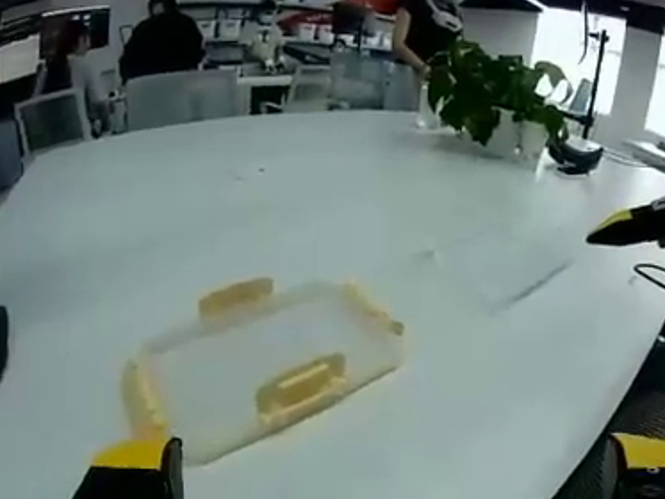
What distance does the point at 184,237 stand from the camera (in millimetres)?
413

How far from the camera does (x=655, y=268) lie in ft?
1.22

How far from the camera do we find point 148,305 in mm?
301

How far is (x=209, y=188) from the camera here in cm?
55.6

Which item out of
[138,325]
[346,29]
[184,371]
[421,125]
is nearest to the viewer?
[184,371]

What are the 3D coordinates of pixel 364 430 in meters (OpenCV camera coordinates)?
(0.015, 0.105, 0.201)

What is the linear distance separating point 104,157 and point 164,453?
910mm

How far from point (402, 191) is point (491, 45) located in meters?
6.47

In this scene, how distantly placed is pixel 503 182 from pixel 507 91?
29.4 centimetres

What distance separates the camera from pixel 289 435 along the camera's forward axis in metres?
0.20

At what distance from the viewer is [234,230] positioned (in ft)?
1.40

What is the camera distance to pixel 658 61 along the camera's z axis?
328.6 centimetres

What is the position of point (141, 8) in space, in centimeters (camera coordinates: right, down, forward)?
(-285.0, -326.4, 393.3)

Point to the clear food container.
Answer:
(266,366)

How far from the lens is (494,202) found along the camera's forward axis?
53.9 centimetres

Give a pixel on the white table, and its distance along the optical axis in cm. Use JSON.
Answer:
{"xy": [209, 227], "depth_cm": 43.5}

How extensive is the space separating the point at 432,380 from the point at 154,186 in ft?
1.77

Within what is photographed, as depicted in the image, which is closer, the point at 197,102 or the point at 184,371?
the point at 184,371

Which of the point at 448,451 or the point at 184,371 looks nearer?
the point at 448,451
